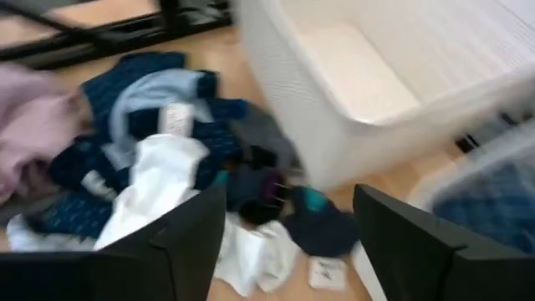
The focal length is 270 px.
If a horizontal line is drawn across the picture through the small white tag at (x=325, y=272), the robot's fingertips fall above it.
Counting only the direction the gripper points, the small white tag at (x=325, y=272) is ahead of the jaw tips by 18.4 cm.
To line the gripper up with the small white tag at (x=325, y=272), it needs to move 6.4 cm to the right.
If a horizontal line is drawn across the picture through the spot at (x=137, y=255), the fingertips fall above it.
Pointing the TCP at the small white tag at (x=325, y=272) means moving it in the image down.
